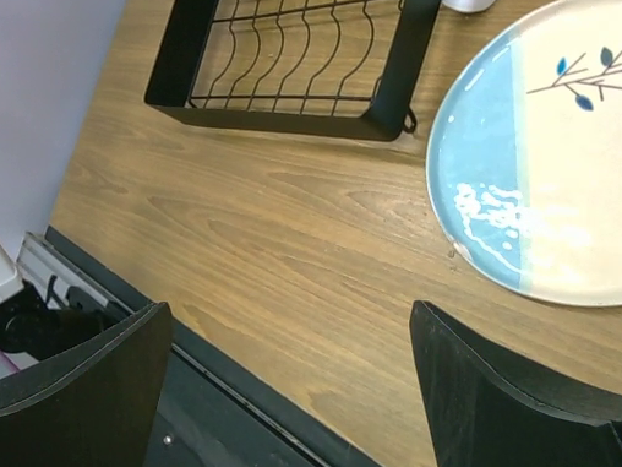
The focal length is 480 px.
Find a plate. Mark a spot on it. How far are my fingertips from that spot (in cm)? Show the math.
Where the fingertips would meet: pixel (288, 312), depth ≈ 14.9 cm
Plate: pixel (562, 148), depth ≈ 31.4 cm
Forward = object depth − fingertip depth = 31.4 − 14.9 = 16.5 cm
Right of the fingertips ≈ 17.4 cm
Down from the fingertips ≈ -8.6 cm
Distance = √(forward² + right² + down²) = √(16.5² + 17.4² + (-8.6)²) = 25.5 cm
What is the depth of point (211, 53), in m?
0.536
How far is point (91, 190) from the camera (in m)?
0.686
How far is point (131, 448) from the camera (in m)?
0.114
